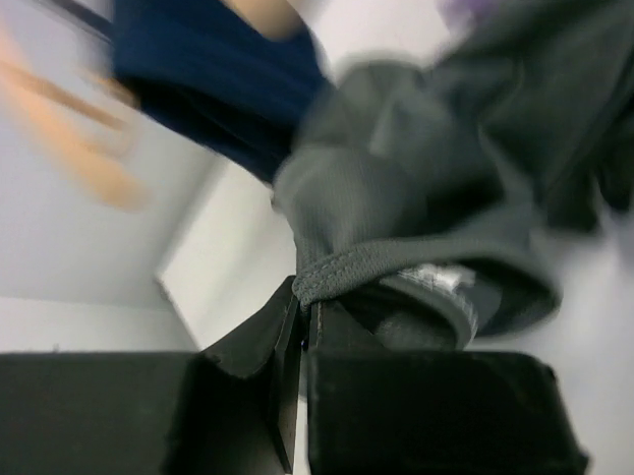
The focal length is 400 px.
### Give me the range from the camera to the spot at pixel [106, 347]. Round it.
0.83 meters

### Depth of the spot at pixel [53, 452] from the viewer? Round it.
0.03 meters

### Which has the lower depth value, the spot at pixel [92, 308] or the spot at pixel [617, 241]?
the spot at pixel [617, 241]

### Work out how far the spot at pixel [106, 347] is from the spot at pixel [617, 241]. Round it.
0.89 meters

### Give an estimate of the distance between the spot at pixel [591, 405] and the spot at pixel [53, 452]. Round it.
0.42 meters

